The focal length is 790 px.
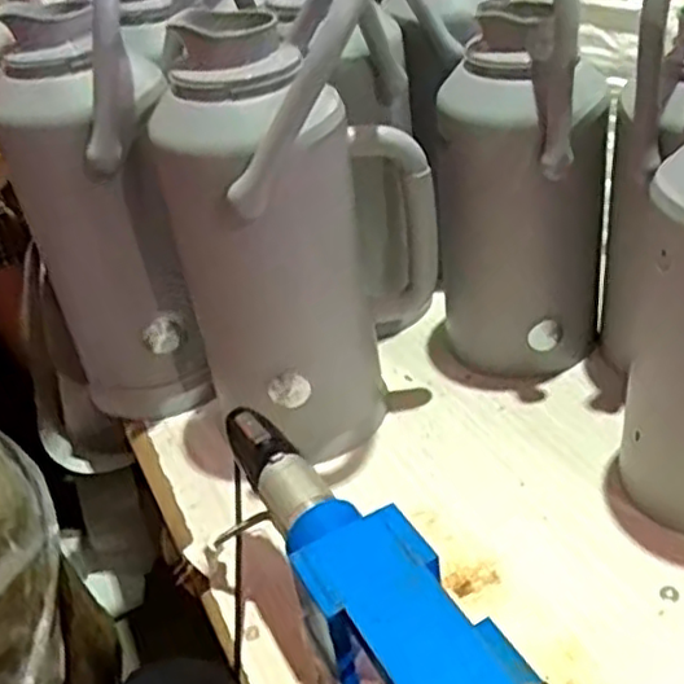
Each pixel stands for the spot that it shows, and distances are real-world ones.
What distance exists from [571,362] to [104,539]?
1.047 m

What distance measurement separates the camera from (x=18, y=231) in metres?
1.362

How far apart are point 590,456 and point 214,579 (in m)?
0.350

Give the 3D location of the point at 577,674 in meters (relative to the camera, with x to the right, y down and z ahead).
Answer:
(0.167, 0.236, 0.553)

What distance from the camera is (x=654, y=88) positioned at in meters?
0.598

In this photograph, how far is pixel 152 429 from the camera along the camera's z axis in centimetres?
82.6

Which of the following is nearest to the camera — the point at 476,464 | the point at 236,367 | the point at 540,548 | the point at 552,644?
the point at 552,644

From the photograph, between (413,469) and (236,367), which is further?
(236,367)

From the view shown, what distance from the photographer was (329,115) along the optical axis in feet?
1.998

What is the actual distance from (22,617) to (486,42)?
2.552 feet

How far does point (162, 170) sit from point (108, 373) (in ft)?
0.811

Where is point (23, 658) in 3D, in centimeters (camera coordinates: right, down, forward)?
(-34.9, 35.0, 91.5)

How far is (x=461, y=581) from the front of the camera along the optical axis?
627 mm

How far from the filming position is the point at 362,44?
71.8 centimetres

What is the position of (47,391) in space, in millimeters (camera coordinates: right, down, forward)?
(-501, 85, 1412)

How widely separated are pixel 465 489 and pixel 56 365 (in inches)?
34.05

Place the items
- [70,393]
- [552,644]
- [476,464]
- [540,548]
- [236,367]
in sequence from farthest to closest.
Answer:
1. [70,393]
2. [236,367]
3. [476,464]
4. [540,548]
5. [552,644]

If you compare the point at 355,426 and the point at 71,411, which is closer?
the point at 355,426

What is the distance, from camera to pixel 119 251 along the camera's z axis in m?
0.746

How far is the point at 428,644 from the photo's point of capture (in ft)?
1.358

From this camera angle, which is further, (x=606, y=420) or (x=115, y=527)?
(x=115, y=527)

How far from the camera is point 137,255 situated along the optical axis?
75.7cm

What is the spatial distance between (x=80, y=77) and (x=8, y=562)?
531 mm
